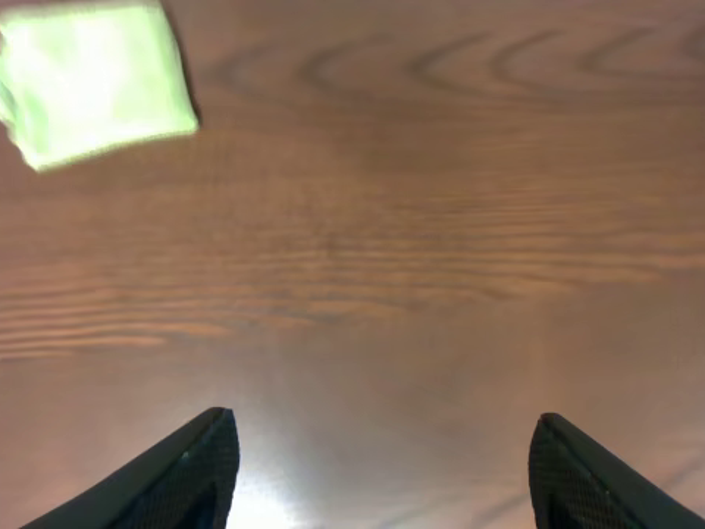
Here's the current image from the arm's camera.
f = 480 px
How far does the camera sit from the point at <428, 237>? 47.3cm
Need depth of the point at <182, 284> from the camera. 44.7cm
How much is the distance from the point at <583, 329> to the point at <428, 237>? 18.6cm
Measure the point at <138, 152> to the point at <285, 209>, straight line. 14.7cm
How far are the point at <641, 265> and the point at <182, 284> from each other? 46.5cm
Tell me the distance from the camera to the point at <138, 152>. 46.1cm
Find the depth of the point at <583, 329>. 47.3cm
